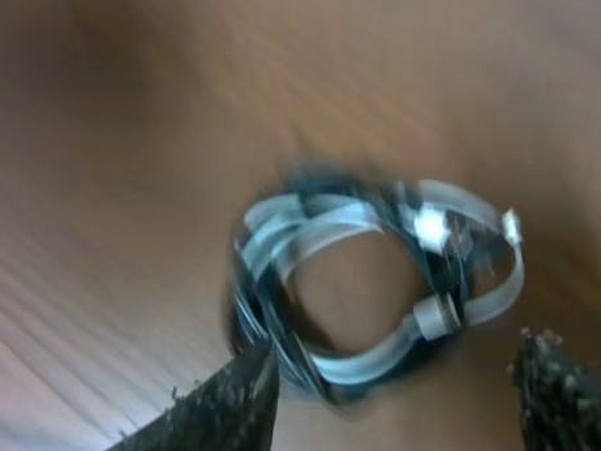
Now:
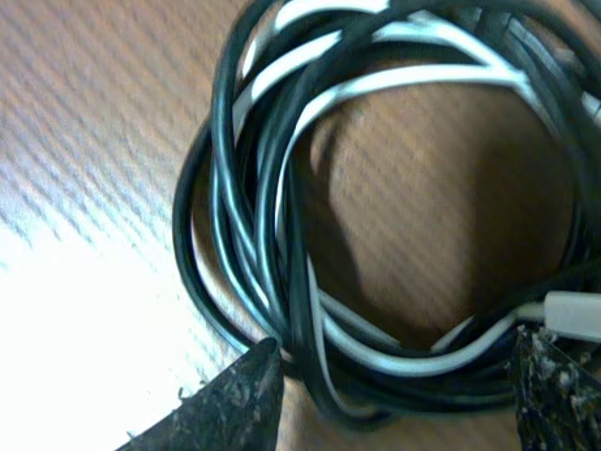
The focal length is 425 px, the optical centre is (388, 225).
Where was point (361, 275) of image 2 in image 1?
[336, 341]
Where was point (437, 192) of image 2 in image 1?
[362, 288]
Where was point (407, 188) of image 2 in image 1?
[346, 291]
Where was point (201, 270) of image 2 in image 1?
hidden
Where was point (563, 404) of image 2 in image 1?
on the gripper
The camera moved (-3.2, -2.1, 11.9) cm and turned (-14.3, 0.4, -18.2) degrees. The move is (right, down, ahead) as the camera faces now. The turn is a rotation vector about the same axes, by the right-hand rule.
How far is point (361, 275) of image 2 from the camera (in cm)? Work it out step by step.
Same point in image 1: (336, 341)
Lens distortion: small
With the camera's turn undone = (336, 341) rotated by (14.3, -0.4, 18.2) degrees = (318, 212)
Disparity in y = 212 - 275 = -63 px
Pixels from centre = 212 - 225 = -13 px
Depth = (focal length · move down - pixels from centre · move ahead) / disparity = (425 · (-2.1) - (-13) · 11.9) / (-63) = (-892.5 - (-154.7)) / (-63) = -737.8 / (-63) = 11.7 cm
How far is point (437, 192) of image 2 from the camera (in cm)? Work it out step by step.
Same point in image 1: (362, 288)
Lens distortion: small
With the camera's turn undone = (362, 288) rotated by (14.3, -0.4, 18.2) degrees = (358, 171)
Disparity in x = 358 - 437 = -79 px
Pixels from centre = 358 - 388 = -30 px
Depth = (focal length · move right - pixels from centre · move ahead) / disparity = (425 · (-3.2) - (-30) · 11.9) / (-79) = (-1360 - (-357)) / (-79) = -1003 / (-79) = 12.7 cm
